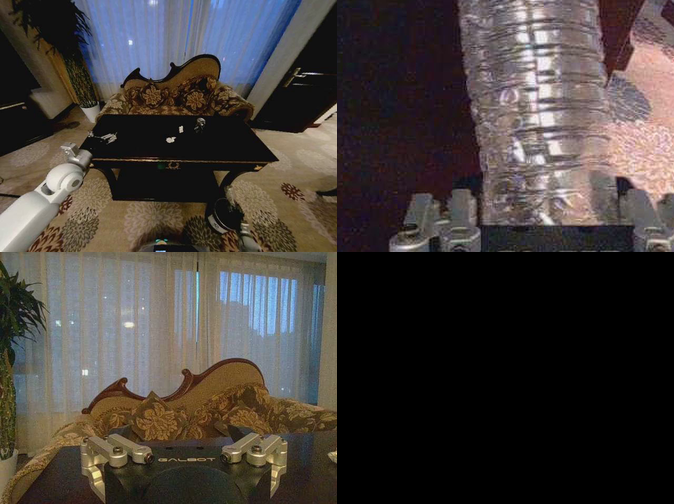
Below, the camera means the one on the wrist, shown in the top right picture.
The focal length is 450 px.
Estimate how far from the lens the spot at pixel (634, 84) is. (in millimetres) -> 1426mm
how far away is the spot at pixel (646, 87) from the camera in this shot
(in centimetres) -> 143.4cm
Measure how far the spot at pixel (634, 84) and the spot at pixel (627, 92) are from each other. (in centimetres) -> 8.3cm
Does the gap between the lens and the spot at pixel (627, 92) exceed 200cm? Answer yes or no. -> No
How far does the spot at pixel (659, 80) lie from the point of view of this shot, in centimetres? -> 151.4cm
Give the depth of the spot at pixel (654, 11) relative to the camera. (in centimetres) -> 230.9cm
